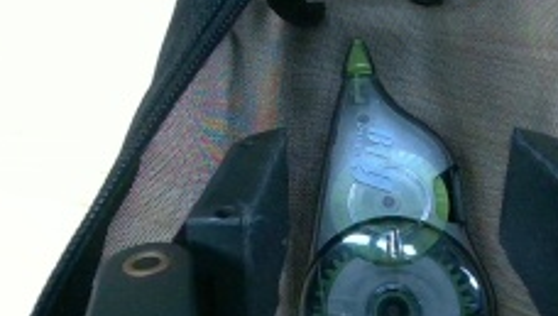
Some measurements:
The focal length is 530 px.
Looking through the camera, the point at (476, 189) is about 147 mm away.
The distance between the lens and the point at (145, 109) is 93 mm.
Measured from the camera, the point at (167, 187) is 163 mm away.
